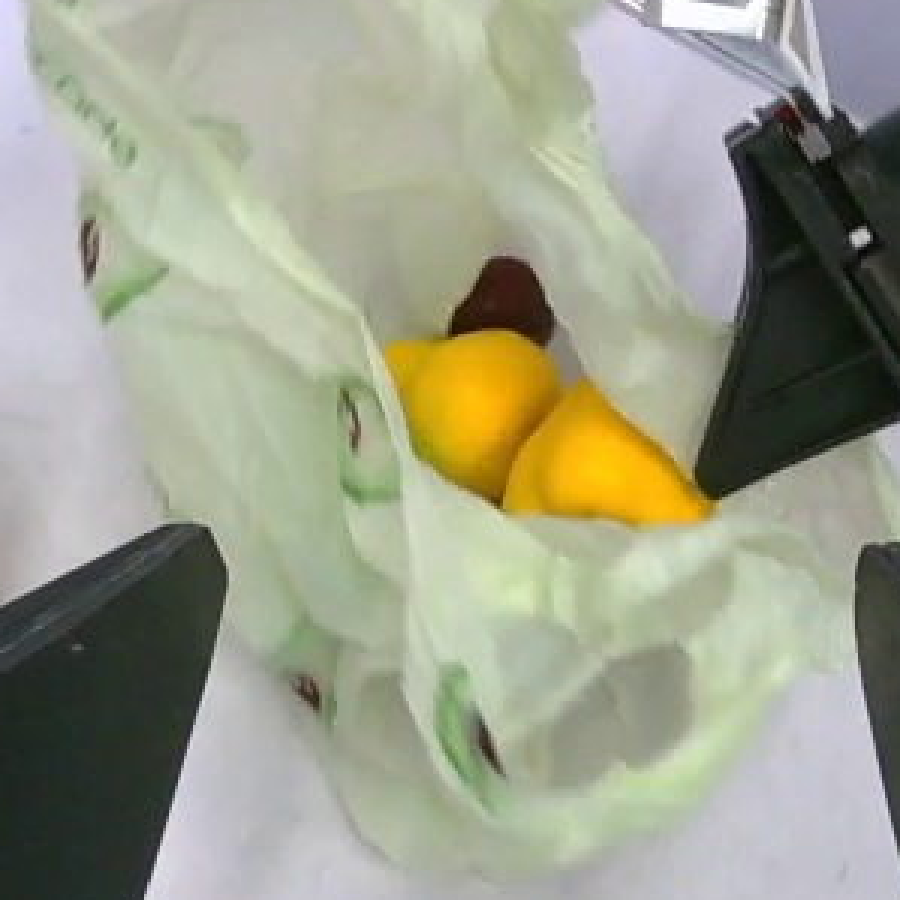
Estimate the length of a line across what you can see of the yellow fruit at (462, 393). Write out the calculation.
Physical size: about 4.6 cm
Endpoints: (417, 366), (528, 433)
Size in the image = sqrt((528 - 417)^2 + (433 - 366)^2) = 130 px
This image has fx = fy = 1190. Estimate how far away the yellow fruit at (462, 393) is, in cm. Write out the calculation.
Distance from the camera = focal length * physical size / size in the image = 1190 * 4.6 / 130 = 42.1 cm
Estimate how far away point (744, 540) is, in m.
0.375
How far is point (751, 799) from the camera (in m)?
0.510
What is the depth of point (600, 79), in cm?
67.8
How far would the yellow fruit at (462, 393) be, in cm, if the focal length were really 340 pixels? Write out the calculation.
Distance from the camera = focal length * physical size / size in the image = 340 * 4.6 / 130 = 12.0 cm
